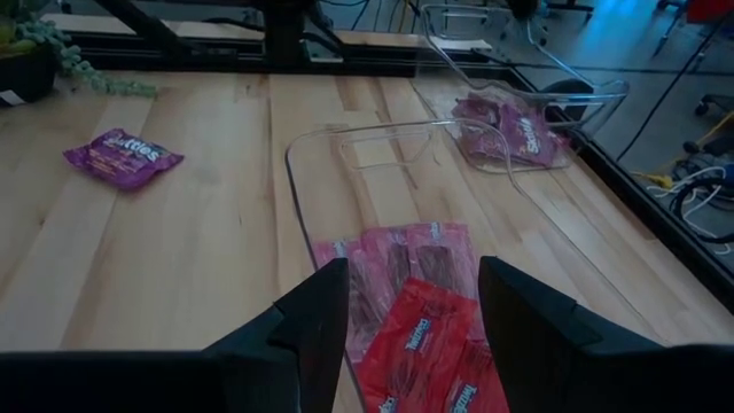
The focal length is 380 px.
1. Would pushing the purple packet seen at column 118, row 158 toward the red candy packet seen at column 406, row 368 send it rightward in this image?
yes
2. Suppose you stand behind the camera facing the same way. Which shoulder, left or right, is the purple packet seen at column 118, row 158 farther from?
right
3. With depth measured from the camera, does `depth(the purple packet seen at column 118, row 158) > depth(the red candy packet seen at column 406, row 368)` hold?
yes
